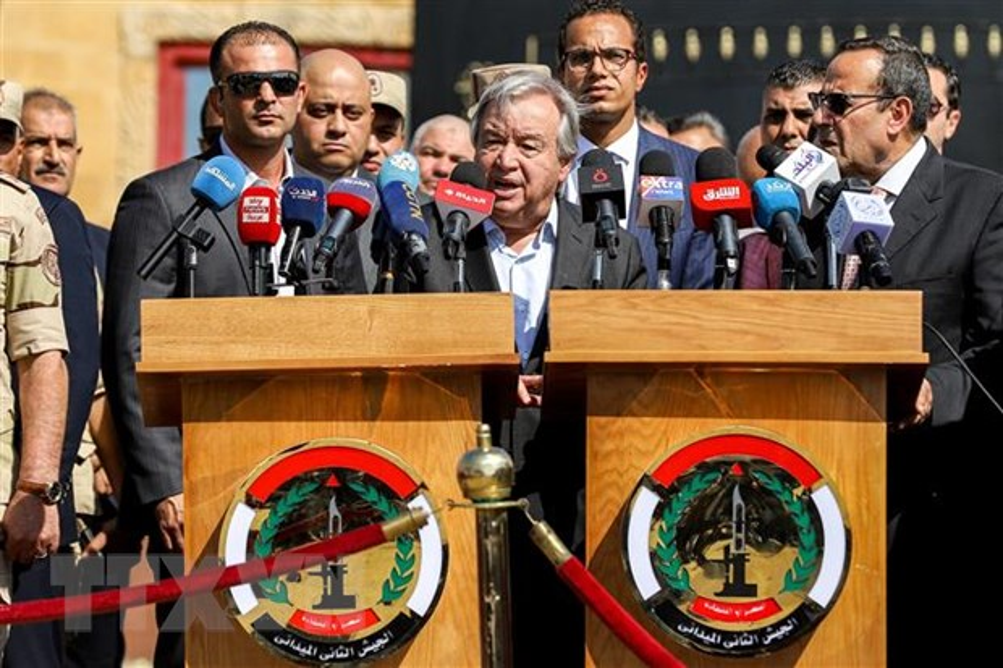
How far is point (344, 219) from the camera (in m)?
11.441
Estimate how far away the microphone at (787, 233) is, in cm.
1104.4
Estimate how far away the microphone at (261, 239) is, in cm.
1119.3
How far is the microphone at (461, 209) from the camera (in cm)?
1186.7
